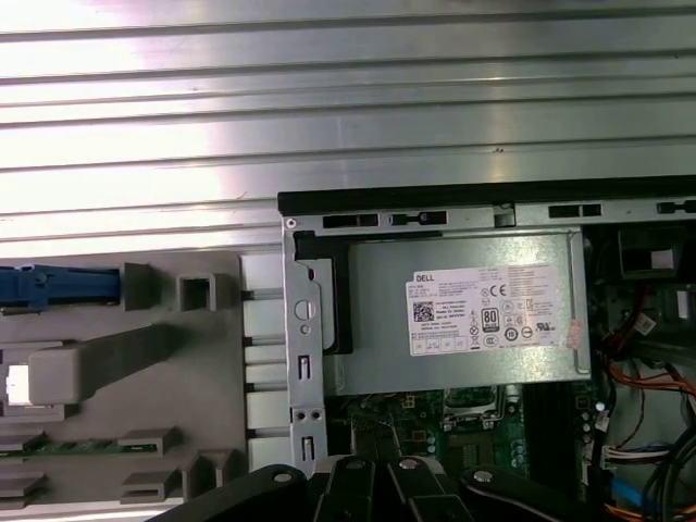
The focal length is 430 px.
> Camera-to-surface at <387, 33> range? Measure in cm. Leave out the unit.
38.3
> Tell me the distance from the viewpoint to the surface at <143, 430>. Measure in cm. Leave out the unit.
36.1
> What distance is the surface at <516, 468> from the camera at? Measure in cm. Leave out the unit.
35.4
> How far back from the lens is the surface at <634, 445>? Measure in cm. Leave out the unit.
34.8
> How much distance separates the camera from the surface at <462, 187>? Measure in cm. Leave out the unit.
21.0
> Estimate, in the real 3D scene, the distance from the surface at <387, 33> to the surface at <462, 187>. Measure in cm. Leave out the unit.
24.3
